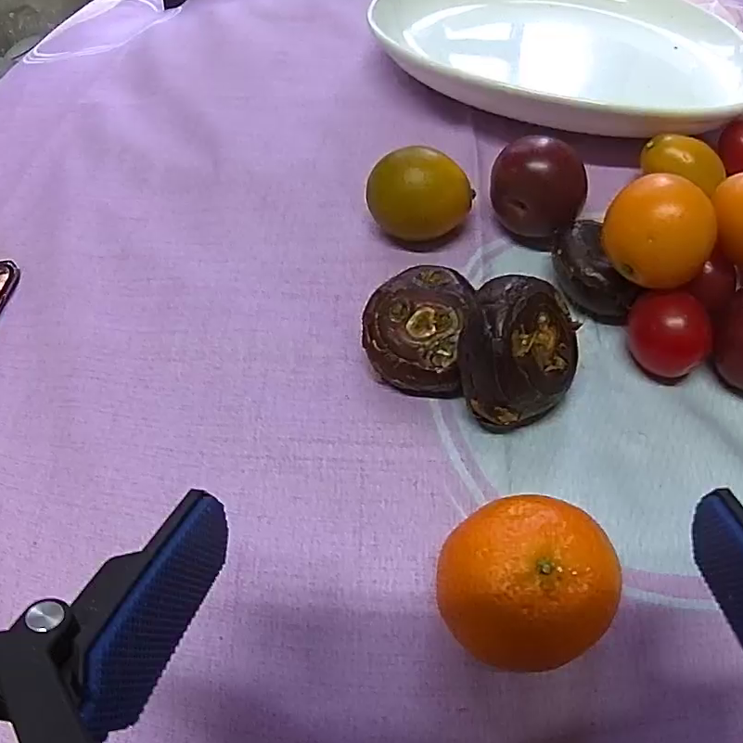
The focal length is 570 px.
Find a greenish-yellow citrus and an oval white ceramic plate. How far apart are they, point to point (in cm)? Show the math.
Greenish-yellow citrus: pixel (418, 194), depth ~ 21.2 cm
Oval white ceramic plate: pixel (662, 94), depth ~ 31.2 cm
Gap across the image ~ 17.0 cm
Depth gap = 31.2 - 21.2 = 10.0 cm
Distance = sqrt(gap across the image**2 + depth gap**2) = sqrt(17.0**2 + 10.0**2) = 19.7 cm
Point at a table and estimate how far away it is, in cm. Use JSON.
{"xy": [189, 210], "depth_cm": 24.1}
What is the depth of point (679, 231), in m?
0.169
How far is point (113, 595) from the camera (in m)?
0.071
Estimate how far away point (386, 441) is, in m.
0.177
